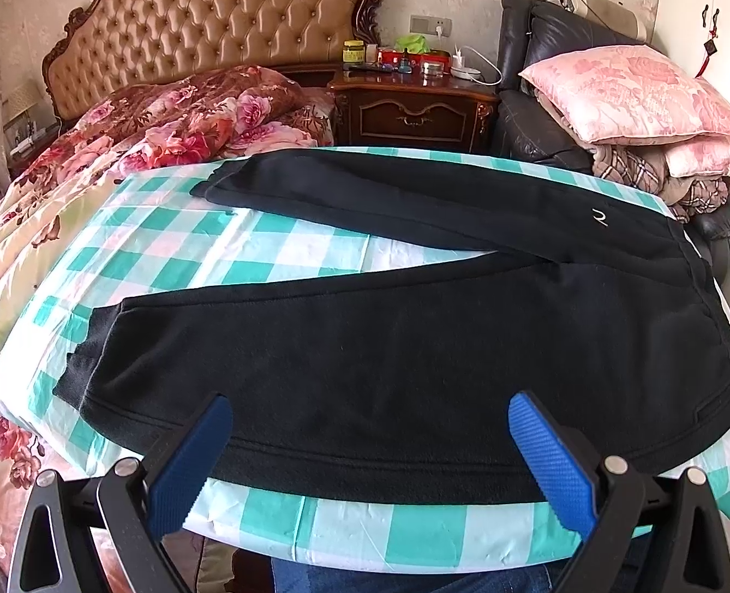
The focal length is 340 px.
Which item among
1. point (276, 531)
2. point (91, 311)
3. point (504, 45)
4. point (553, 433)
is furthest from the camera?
point (504, 45)

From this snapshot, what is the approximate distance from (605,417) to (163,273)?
52.8cm

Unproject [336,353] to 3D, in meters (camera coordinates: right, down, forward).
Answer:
(-0.026, 0.051, 0.302)

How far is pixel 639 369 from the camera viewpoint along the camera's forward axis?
0.258 meters

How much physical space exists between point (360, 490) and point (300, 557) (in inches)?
2.93

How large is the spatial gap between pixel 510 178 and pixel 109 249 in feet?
2.123

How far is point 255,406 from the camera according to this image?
0.267 m

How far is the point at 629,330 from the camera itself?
0.930ft

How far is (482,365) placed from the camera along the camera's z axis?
288 millimetres

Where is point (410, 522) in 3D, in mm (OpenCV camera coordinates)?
(33, 166, 205)

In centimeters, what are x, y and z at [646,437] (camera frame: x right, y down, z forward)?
(26.3, 13.2, 21.0)

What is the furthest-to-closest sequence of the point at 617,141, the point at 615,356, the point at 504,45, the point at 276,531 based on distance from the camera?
1. the point at 504,45
2. the point at 617,141
3. the point at 615,356
4. the point at 276,531

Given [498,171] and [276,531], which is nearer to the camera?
[276,531]

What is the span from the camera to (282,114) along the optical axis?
39.61 inches

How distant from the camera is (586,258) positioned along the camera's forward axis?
338 millimetres

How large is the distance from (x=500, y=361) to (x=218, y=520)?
281mm

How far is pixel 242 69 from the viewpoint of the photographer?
3.486ft

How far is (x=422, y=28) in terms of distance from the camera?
107.2 centimetres

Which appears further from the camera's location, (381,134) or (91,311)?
(381,134)

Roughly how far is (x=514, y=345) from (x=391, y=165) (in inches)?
13.13

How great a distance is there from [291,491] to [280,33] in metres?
1.547

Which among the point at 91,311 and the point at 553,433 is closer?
the point at 553,433

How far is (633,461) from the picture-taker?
0.651 feet
